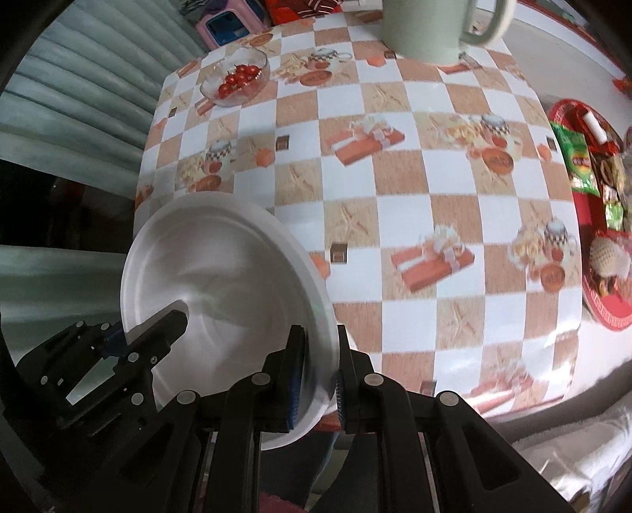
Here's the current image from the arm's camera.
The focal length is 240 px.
Need depth of the tomato bowl at x=237, y=77 from the camera.
=> 322mm.
how far away is the table at x=395, y=198 from the camera in this shot
=> 274mm.
Which of the spot at x=470, y=186 and the plate at x=218, y=268 is at the greater distance from the camera?
=> The spot at x=470, y=186.
Depth reading at the spot at x=400, y=315?
=> 267mm.
What distance is the spot at x=473, y=135 from the camera at?
=> 248mm.
Estimate the distance from the camera to the spot at x=247, y=150.
=> 329mm.
Distance between the table at x=395, y=198 and the tomato bowl at x=237, y=77 please
=> 351mm.
Are the camera and the spot at x=448, y=279 more than 600mm apart? Reply YES or NO.
=> NO.
